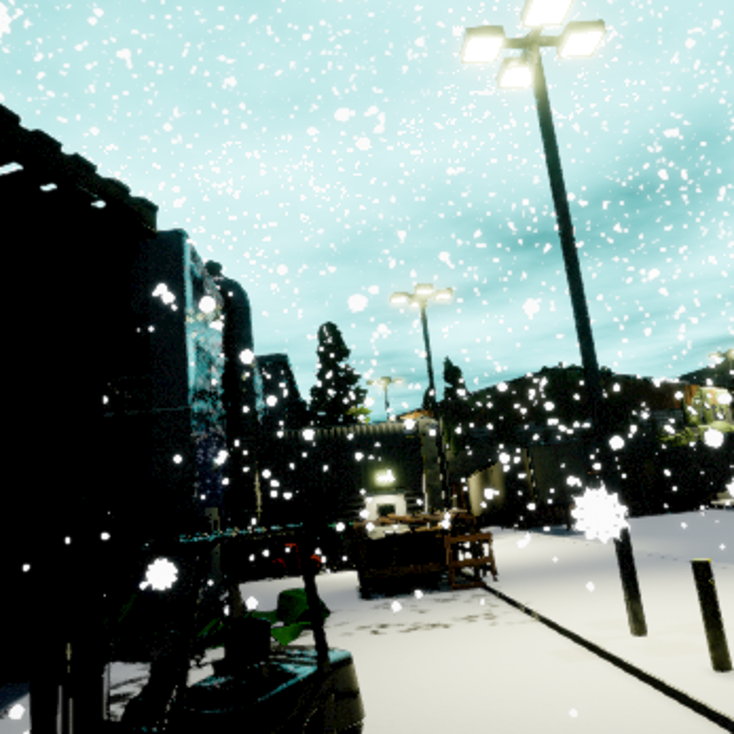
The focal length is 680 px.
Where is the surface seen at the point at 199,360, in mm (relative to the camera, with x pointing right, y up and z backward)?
(-5430, 272, -21874)

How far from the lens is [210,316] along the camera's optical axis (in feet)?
78.3

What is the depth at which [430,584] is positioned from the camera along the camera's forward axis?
682 inches

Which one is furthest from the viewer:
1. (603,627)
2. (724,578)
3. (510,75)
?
(724,578)

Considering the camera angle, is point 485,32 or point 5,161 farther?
point 485,32

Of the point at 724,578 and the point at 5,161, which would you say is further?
the point at 724,578

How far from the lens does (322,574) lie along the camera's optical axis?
23910mm

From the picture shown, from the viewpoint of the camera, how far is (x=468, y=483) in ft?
152

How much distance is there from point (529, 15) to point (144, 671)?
493 inches

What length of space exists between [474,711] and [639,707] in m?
1.73

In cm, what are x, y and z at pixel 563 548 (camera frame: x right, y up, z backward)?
(647, -593, -2286)

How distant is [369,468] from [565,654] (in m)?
16.4

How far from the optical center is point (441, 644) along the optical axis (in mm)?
11308

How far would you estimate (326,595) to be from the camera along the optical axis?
18.5 m

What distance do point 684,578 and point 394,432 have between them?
1320 cm

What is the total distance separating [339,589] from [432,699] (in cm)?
1146

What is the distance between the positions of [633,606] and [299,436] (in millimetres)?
17399

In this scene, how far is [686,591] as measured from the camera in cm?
1298

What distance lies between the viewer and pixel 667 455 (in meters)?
43.3

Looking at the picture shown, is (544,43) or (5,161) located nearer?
(5,161)

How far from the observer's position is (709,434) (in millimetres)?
5739

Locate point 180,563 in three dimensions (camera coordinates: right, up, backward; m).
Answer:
(-4.65, -4.82, -17.15)

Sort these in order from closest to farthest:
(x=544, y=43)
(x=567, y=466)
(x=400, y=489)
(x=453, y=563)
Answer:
(x=544, y=43) < (x=453, y=563) < (x=400, y=489) < (x=567, y=466)
